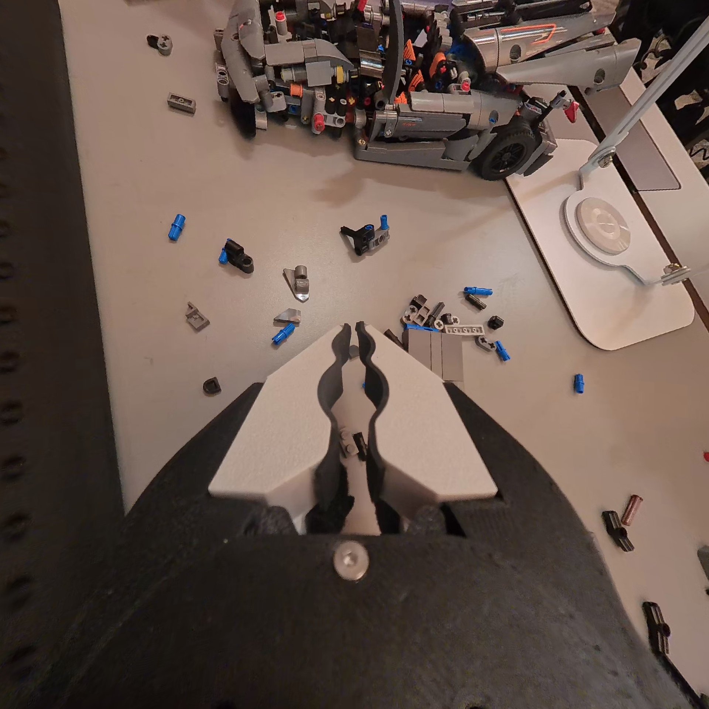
The camera sees the spot at (599, 247) at a depth of 0.276 metres.
Of the spot at (627, 536) and the spot at (506, 449), the camera is closer to the spot at (506, 449).
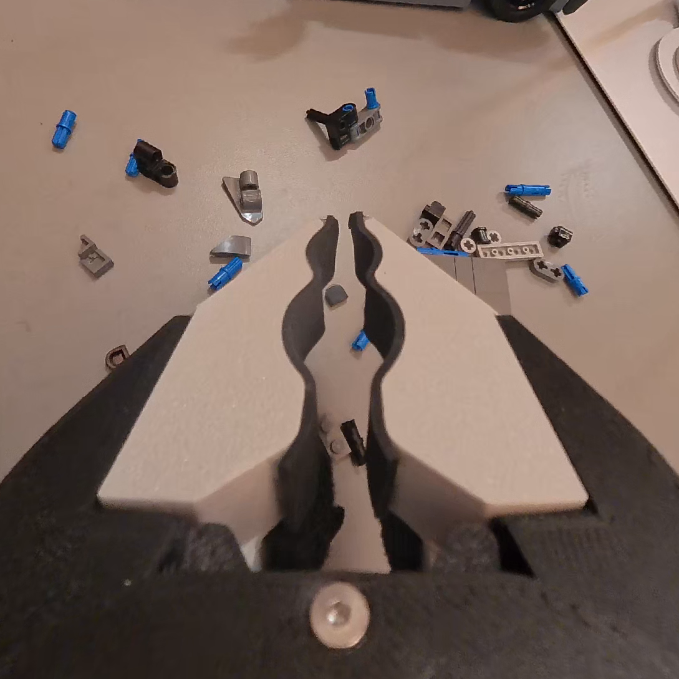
The camera sees the spot at (344, 264) at a depth of 0.209 metres.
Of the spot at (161, 339) and the spot at (163, 496), the camera is closer to the spot at (163, 496).
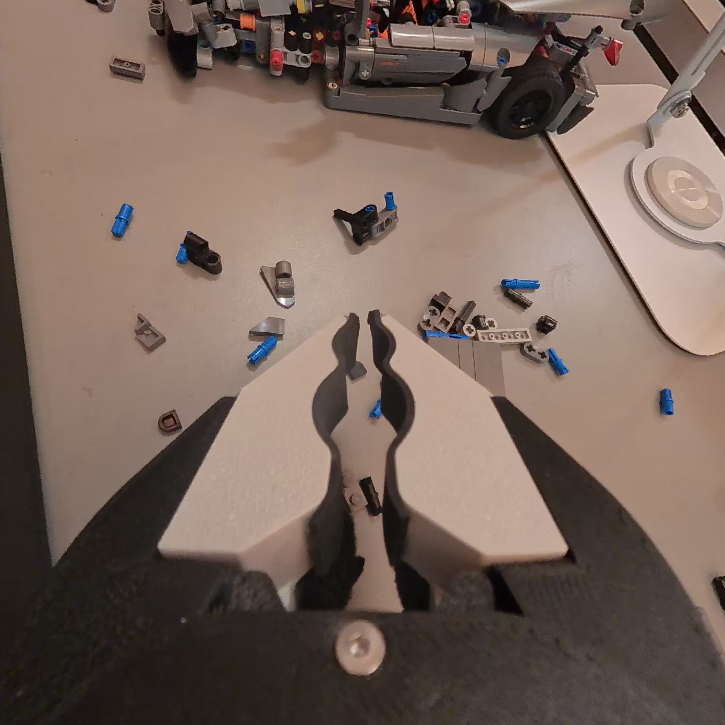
The camera sees the spot at (232, 207) at a depth of 0.216 metres.
Of the spot at (116, 129) and the spot at (167, 609), the camera is closer to the spot at (167, 609).
